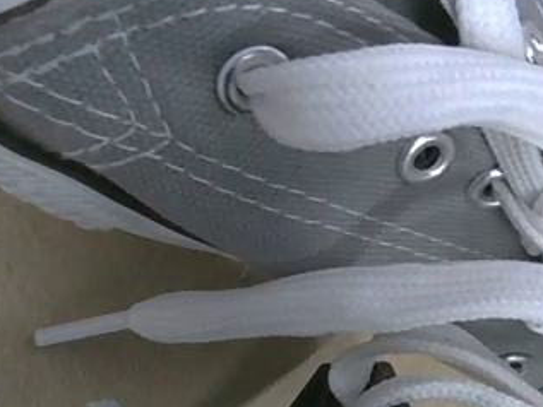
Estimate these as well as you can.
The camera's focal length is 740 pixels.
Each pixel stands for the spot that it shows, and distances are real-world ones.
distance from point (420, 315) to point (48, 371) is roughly 7 centimeters
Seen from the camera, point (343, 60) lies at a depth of 8 centimeters.
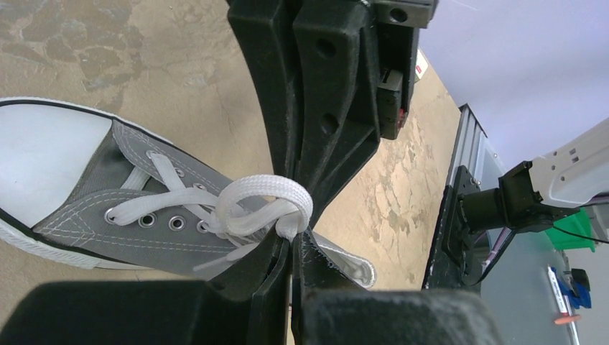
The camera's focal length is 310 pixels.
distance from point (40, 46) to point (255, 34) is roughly 18 centimeters
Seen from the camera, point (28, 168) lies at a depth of 15 centimeters.
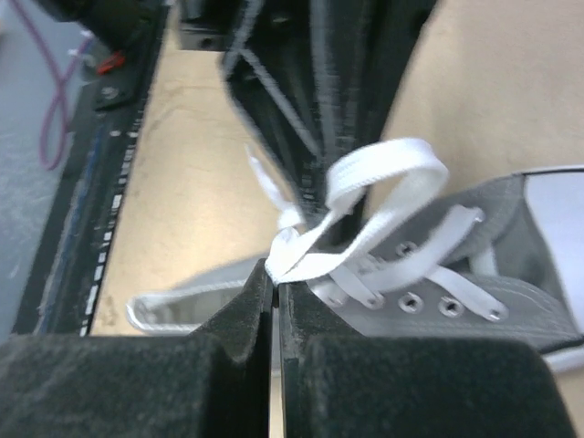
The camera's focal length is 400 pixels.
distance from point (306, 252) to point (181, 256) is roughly 20 centimeters
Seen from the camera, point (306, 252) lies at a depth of 14 centimeters.
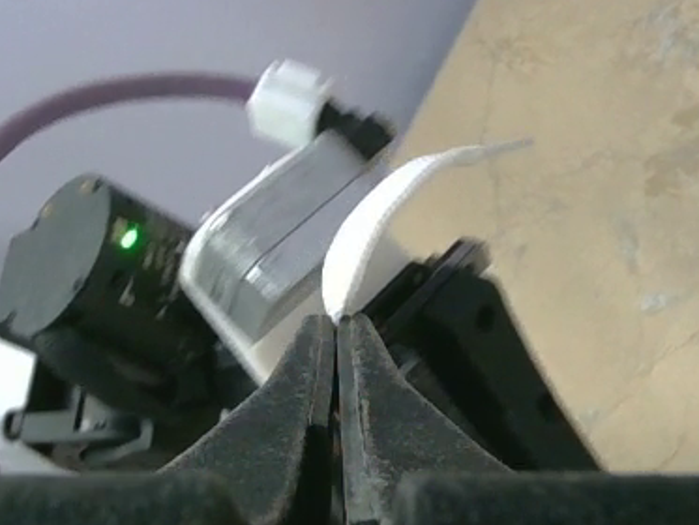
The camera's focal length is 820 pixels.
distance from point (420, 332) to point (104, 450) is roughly 15 centimeters
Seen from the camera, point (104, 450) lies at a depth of 31 centimeters.
